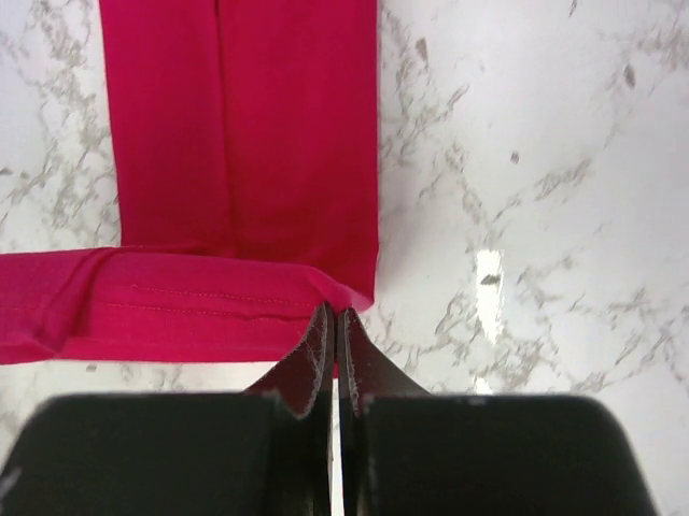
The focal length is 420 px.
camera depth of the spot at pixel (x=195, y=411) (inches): 1.3
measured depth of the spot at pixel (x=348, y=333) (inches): 4.5
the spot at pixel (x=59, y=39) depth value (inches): 13.1
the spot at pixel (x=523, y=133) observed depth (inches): 10.7
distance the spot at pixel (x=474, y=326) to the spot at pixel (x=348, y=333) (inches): 7.9
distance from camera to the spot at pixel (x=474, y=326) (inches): 11.5
